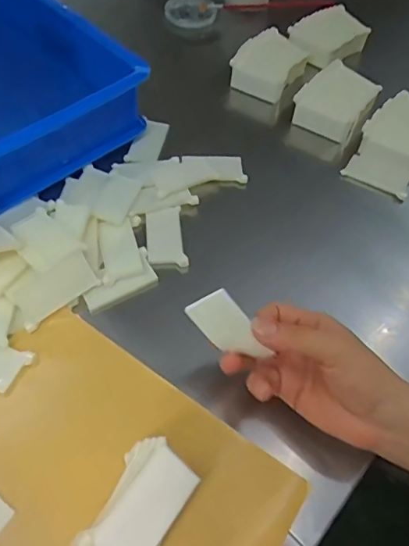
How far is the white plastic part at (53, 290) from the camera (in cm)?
43.6
